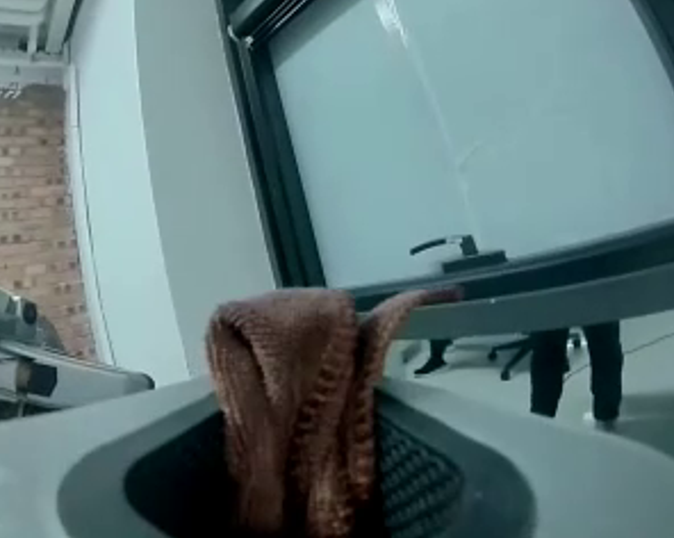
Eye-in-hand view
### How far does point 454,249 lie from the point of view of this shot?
It's roughly 66.8 centimetres from the lens.

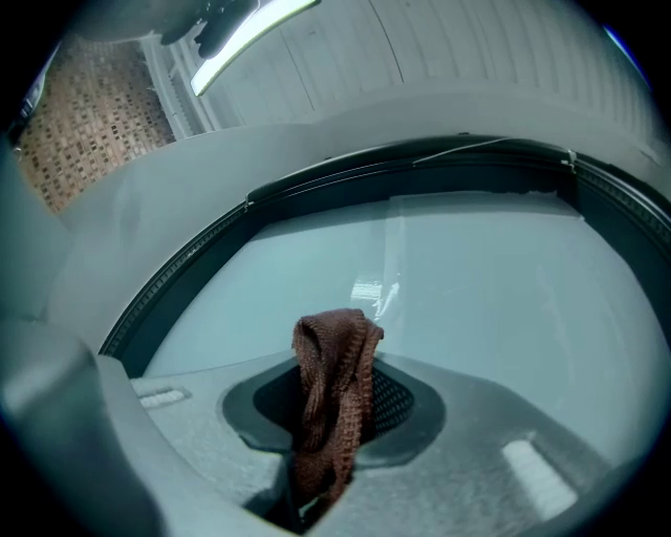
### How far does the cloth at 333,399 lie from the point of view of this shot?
It's roughly 7.1 centimetres from the lens.

